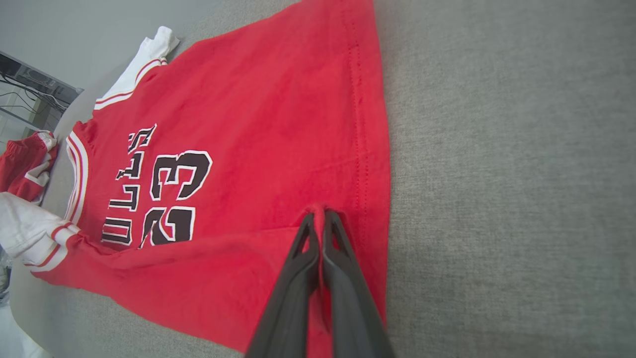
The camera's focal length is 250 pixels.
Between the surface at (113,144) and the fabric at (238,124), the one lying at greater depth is the surface at (113,144).
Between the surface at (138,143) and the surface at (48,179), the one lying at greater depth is the surface at (48,179).
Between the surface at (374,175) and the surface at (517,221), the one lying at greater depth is the surface at (374,175).
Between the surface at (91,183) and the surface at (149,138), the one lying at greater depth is the surface at (91,183).
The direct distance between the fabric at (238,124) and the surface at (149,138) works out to 109 mm.
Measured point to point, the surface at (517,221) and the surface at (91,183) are 384 mm apart.
